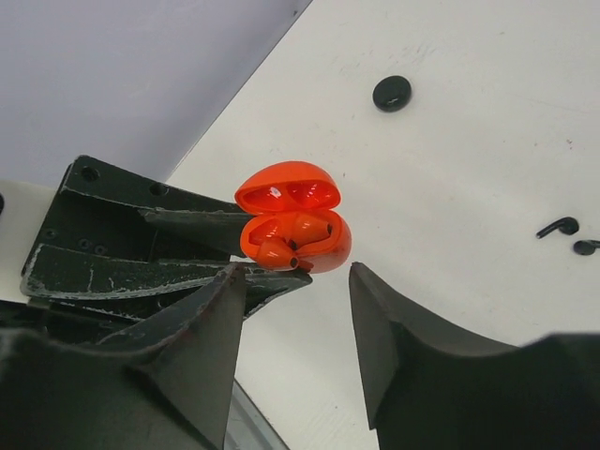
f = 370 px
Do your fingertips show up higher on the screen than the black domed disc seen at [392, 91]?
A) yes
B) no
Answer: B)
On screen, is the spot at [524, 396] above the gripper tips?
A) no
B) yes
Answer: A)
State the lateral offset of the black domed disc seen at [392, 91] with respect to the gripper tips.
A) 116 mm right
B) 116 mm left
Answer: A)
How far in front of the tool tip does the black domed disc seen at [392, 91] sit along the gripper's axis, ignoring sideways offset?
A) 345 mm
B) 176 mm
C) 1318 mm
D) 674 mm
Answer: A)
